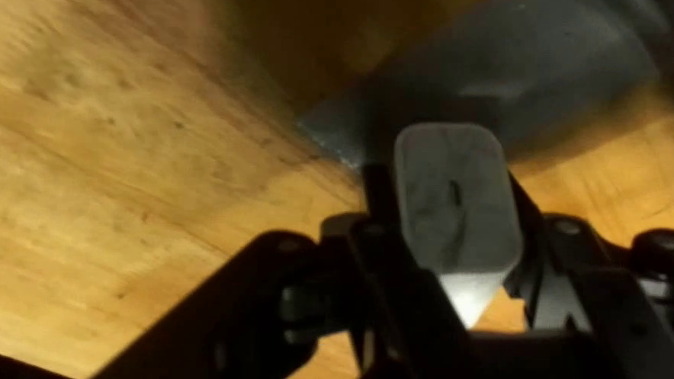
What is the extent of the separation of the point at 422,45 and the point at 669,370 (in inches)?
3.63

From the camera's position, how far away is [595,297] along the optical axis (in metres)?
0.093

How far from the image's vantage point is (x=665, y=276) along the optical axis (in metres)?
0.114

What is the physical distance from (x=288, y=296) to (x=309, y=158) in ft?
0.221

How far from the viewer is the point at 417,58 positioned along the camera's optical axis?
14.4cm

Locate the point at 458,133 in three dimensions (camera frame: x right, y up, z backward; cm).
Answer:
(3.2, 1.5, -14.7)

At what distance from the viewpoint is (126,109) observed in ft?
0.517

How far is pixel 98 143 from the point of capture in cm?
16.7

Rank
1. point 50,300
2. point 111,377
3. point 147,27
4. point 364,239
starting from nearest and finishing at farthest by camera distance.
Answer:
1. point 111,377
2. point 364,239
3. point 147,27
4. point 50,300

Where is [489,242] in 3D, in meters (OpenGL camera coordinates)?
(0.036, -0.012, -0.132)

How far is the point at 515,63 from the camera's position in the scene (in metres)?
0.145

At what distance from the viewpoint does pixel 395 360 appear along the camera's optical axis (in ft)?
0.274

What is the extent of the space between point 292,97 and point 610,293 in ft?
0.309

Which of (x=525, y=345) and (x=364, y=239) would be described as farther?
(x=364, y=239)

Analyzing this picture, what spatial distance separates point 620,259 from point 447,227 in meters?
0.038

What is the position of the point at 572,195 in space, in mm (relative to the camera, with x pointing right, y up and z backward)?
(78, -2, -185)

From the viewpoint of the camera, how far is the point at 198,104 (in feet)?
0.512

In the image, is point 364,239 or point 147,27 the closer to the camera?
point 364,239

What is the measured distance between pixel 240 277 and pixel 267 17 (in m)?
0.065

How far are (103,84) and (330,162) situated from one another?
0.222ft

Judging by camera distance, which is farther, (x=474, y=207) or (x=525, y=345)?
(x=474, y=207)

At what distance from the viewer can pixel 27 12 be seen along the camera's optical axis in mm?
134

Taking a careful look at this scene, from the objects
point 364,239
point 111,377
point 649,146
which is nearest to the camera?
point 111,377
